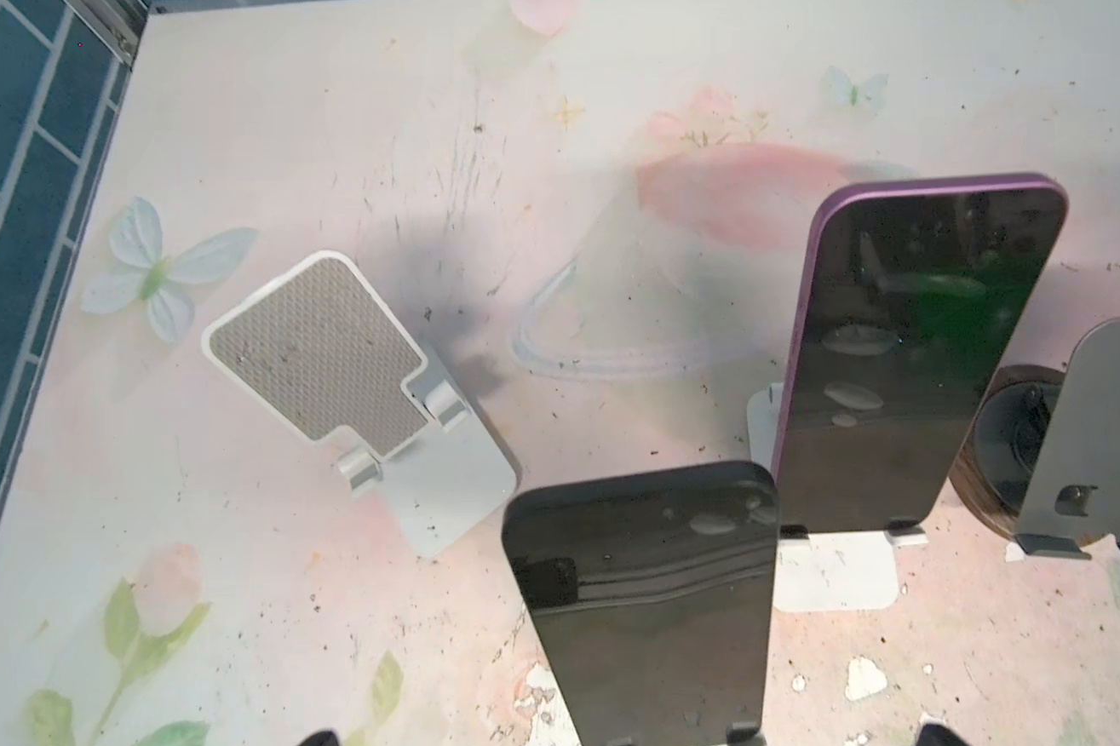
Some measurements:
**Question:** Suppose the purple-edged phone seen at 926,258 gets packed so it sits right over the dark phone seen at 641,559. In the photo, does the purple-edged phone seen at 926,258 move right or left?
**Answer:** left

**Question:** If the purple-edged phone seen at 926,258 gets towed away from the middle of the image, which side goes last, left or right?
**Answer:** left

